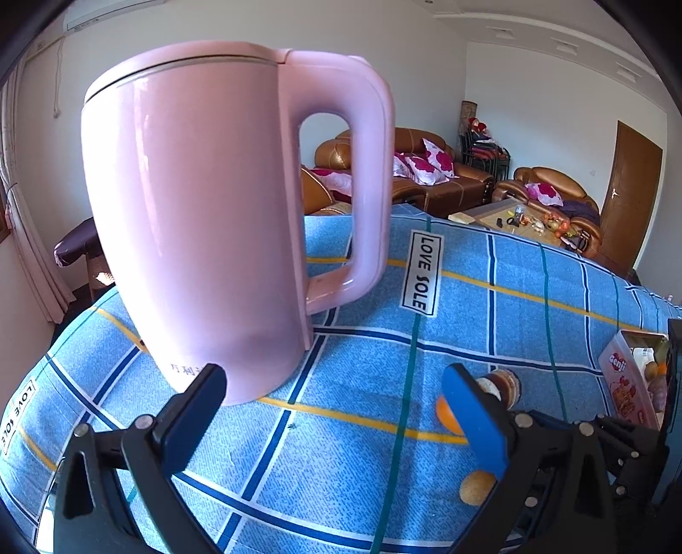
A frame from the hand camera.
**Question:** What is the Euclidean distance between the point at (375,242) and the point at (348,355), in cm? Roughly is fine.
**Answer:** 10cm

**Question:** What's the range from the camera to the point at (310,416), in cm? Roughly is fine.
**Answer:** 16cm

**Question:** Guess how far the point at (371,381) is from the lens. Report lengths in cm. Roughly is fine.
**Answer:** 19cm

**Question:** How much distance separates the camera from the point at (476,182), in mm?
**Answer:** 2550mm

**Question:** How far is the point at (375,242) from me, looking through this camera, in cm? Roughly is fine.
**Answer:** 16cm

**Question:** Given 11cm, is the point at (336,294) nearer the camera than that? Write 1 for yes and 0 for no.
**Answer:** 0

